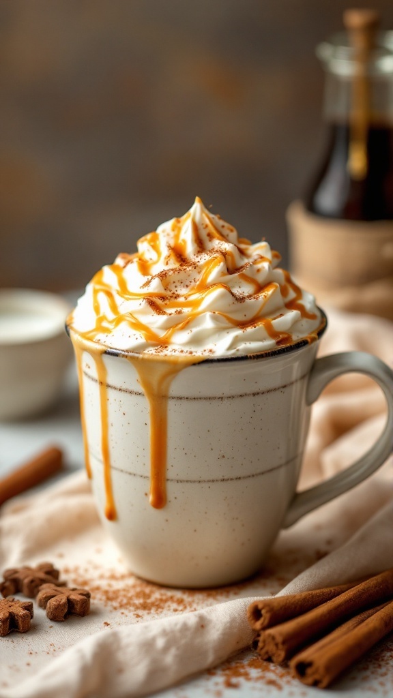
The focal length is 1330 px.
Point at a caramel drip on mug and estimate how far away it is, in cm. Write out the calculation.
Pixel: (104, 413)
Edge pixels: (77, 335), (109, 519)
Span in the image = sqrt((109 - 77)^2 + (519 - 335)^2) = 187 px
Real span ≈ 6.6 cm
Distance from the camera = focal length * real span / span in the image = 1330 * 6.6 / 187 = 46.9 cm
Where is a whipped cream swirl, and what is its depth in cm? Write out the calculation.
Pixel: (196, 294)
Edge pixels: (79, 300), (312, 296)
Span in the image = sqrt((312 - 79)^2 + (300 - 296)^2) = 233 px
Real span ≈ 8.1 cm
Distance from the camera = focal length * real span / span in the image = 1330 * 8.1 / 233 = 46.2 cm
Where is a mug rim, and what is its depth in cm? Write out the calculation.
Pixel: (215, 358)
Edge pixels: (70, 337), (321, 335)
Span in the image = sqrt((321 - 70)^2 + (337 - 335)^2) = 251 px
Real span ≈ 8.5 cm
Distance from the camera = focal length * real span / span in the image = 1330 * 8.5 / 251 = 45.0 cm
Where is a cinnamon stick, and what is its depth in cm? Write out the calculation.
Pixel: (290, 606)
Edge pixels: (249, 619), (358, 583)
Span in the image = sqrt((358 - 249)^2 + (619 - 583)^2) = 115 px
Real span ≈ 3.9 cm
Distance from the camera = focal length * real span / span in the image = 1330 * 3.9 / 115 = 45.1 cm
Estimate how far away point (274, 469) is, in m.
0.479
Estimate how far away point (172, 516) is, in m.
0.474
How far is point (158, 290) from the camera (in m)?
0.464
